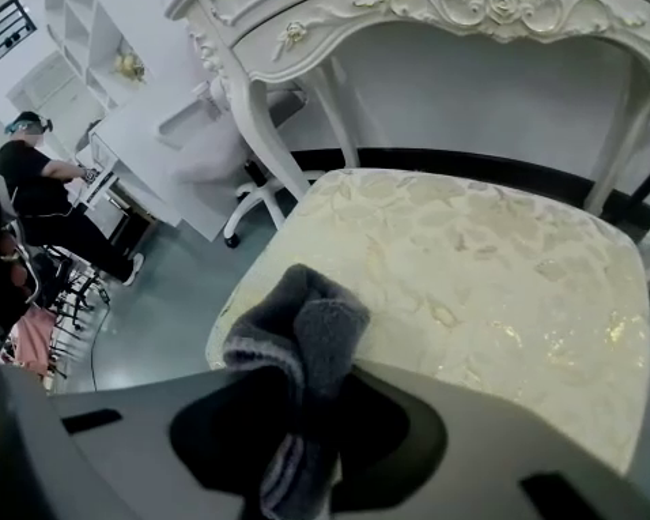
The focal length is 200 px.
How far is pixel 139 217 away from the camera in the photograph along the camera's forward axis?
1.530 m

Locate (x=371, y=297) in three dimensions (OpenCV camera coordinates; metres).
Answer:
(0.030, 0.023, 0.127)

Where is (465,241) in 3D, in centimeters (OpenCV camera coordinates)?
(9.3, -1.2, 12.2)

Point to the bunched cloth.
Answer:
[305, 330]

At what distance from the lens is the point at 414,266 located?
0.127 meters

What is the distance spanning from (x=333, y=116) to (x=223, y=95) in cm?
41.2

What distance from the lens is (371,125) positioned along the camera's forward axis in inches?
27.68

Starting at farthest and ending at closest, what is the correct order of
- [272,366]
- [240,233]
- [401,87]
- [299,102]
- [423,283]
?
1. [240,233]
2. [299,102]
3. [401,87]
4. [423,283]
5. [272,366]

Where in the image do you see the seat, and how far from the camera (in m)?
(498, 282), 0.102 m

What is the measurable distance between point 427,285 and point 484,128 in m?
0.743

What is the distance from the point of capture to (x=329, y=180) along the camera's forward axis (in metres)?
0.208

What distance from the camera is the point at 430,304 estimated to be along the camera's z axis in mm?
111

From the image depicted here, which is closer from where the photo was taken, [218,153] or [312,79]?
[218,153]

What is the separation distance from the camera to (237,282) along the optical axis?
2.660ft

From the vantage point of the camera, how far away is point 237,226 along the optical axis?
997mm

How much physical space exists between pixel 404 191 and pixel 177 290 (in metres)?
1.175

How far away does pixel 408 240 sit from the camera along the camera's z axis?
0.452ft

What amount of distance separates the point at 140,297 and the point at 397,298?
1592 millimetres

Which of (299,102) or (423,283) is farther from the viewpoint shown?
(299,102)
